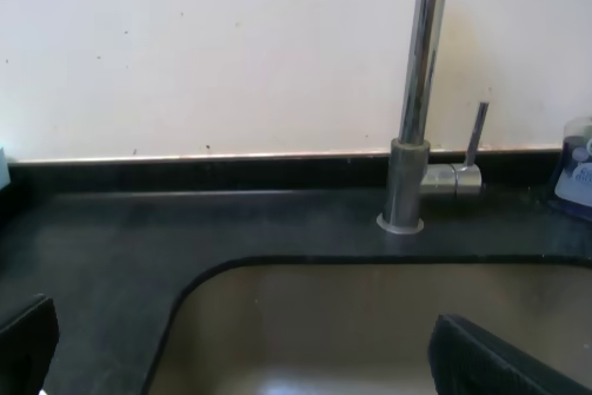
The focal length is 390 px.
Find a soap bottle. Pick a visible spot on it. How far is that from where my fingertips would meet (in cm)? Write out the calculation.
Where the fingertips would meet: at (246, 305), depth ~ 9.8 cm
Soap bottle: at (589, 175), depth ~ 38.7 cm
Forward = object depth - fingertip depth = 38.7 - 9.8 = 28.9 cm
Right of the fingertips ~ 34.9 cm
Down from the fingertips ~ -4.5 cm
Distance = sqrt(forward**2 + right**2 + down**2) = sqrt(28.9**2 + 34.9**2 + (-4.5)**2) = 45.5 cm
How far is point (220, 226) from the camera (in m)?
0.428
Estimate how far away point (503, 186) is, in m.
0.465
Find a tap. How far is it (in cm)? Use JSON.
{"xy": [416, 178], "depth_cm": 37.4}
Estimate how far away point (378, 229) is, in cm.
40.4
